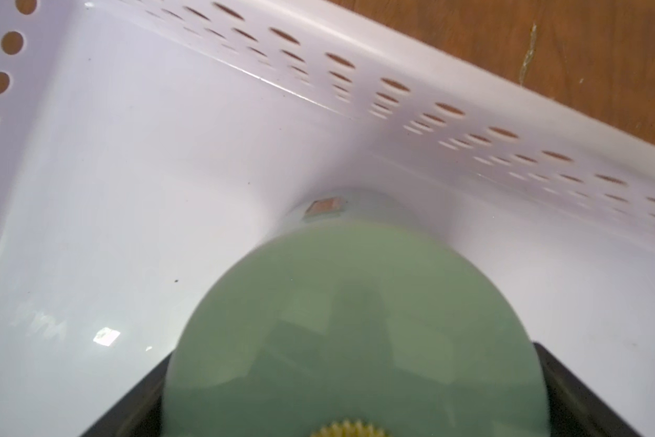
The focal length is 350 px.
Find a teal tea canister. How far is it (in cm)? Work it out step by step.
Pixel: (354, 369)
Edge pixels: (180, 337), (528, 337)
Size in the image = 528 - 180 = 348 px
True size: about 6.8 cm
Distance from the camera = focal length * true size / size in the image = 350 * 6.8 / 348 = 6.8 cm
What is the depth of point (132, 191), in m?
0.15
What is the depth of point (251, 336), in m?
0.07
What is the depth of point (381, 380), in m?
0.06
